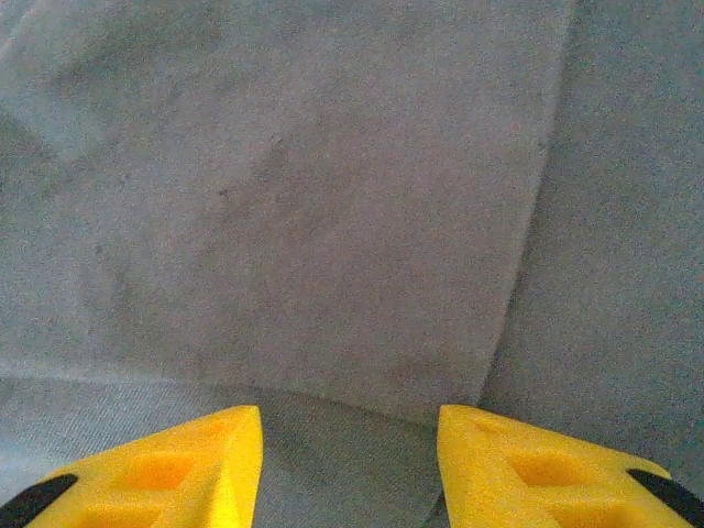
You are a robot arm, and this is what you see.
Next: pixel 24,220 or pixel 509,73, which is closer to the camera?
pixel 509,73
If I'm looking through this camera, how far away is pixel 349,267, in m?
0.105
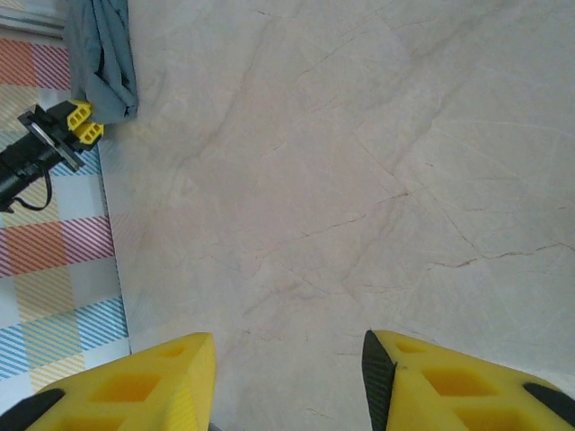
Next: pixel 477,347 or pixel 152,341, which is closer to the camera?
pixel 477,347
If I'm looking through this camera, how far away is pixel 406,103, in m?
0.216
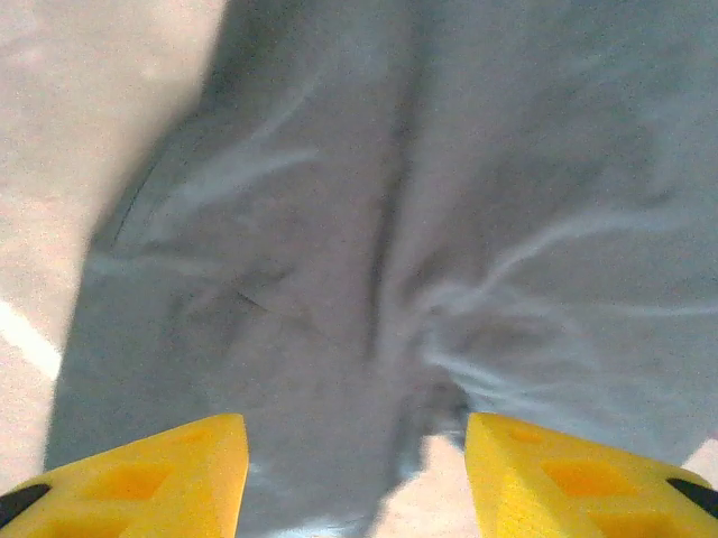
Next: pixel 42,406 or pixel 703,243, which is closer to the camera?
pixel 42,406
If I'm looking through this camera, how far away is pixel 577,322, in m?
0.253
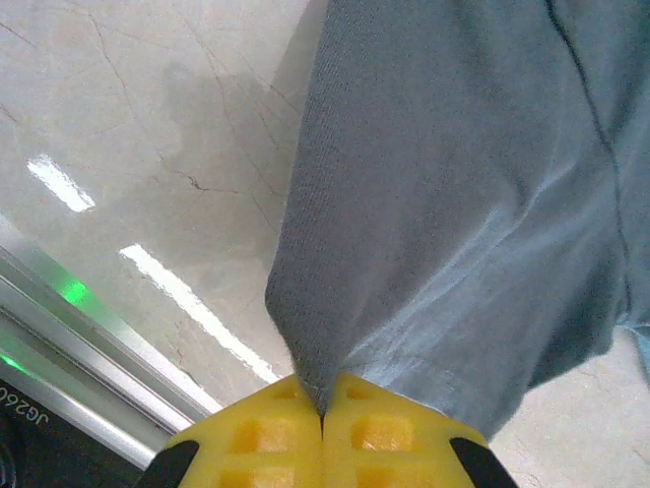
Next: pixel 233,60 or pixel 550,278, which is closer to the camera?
pixel 233,60
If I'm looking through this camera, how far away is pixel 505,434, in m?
0.219
